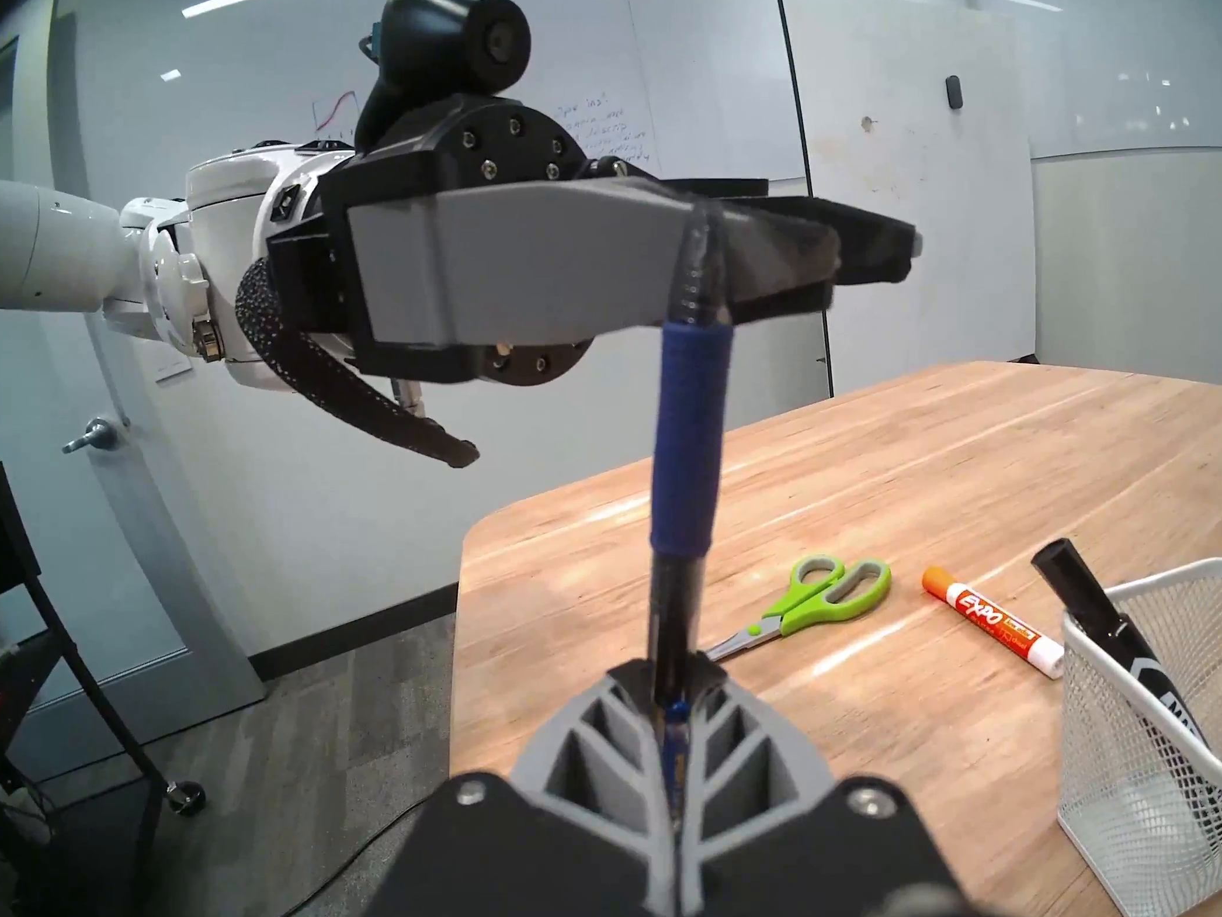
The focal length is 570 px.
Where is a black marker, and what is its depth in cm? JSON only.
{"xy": [1057, 562], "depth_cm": 18.2}
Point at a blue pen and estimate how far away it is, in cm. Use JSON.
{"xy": [699, 321], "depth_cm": 8.5}
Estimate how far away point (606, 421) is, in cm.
204.8
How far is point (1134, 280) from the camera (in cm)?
202.5
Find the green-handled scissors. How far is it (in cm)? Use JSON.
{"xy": [844, 594], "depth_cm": 41.2}
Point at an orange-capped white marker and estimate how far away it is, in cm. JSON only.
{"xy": [974, 606], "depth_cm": 34.9}
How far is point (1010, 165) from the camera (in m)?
2.127
